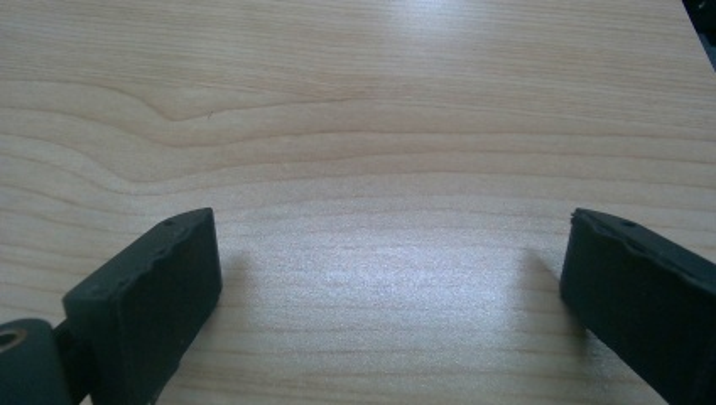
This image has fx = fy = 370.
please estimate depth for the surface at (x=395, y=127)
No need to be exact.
5 inches
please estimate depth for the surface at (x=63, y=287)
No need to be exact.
4 inches
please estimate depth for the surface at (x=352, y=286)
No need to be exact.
4 inches
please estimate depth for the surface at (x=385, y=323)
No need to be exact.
4 inches
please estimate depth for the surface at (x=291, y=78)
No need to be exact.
5 inches
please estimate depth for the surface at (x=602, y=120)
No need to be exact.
5 inches
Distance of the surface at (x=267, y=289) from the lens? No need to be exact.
4 inches
